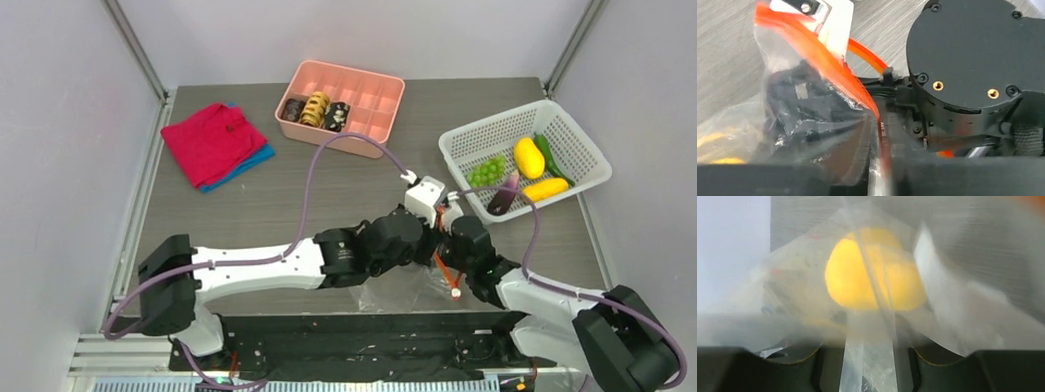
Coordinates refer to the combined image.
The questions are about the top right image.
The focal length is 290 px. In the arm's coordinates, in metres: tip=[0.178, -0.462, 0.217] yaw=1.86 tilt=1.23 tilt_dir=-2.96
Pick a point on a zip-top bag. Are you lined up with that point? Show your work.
Zip-top bag: pixel (811, 119)
Where the gripper would land if lowered vertically: (832, 155)
Error right in the image ≈ -0.034 m
Error up in the image ≈ 0.004 m
Image right, in the arm's axes = (cos(yaw), sin(yaw)) = (cos(1.86), sin(1.86)) = (-0.285, 0.958)
Image up, in the arm's axes = (-sin(yaw), cos(yaw)) = (-0.958, -0.285)
Move = error right · image right + error up · image up = -0.034 · (-0.285, 0.958) + 0.004 · (-0.958, -0.285) = (0.006, -0.034) m
New position = tip + move = (0.178, -0.462) + (0.006, -0.034) = (0.184, -0.496) m
Length of the move = √(0.006² + (-0.034)²) = 0.035 m
Lined up (within 0.02 m)? 0.035 ≥ 0.02, so no
